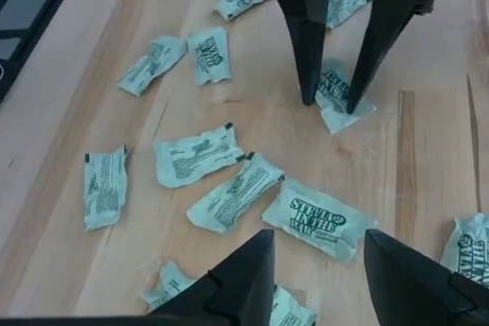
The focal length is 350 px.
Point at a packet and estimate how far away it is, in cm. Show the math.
Position in the image: (307, 212)
Endpoints: (277, 197), (358, 240)
Span in pixels = √((358 − 277)² + (240 − 197)²) = 92 px
Physical span ≈ 5.2 cm
Distance from the camera = focal length × physical span / span in pixels = 350 × 5.2 / 92 = 19.8 cm
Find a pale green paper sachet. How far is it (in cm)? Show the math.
Position in the image: (193, 155)
Endpoints: (155, 167), (238, 146)
Span in pixels = √((238 − 155)² + (167 − 146)²) = 86 px
Physical span ≈ 5.6 cm
Distance from the camera = focal length × physical span / span in pixels = 350 × 5.6 / 86 = 22.8 cm
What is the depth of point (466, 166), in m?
0.200
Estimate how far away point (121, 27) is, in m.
0.302
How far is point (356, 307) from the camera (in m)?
0.176
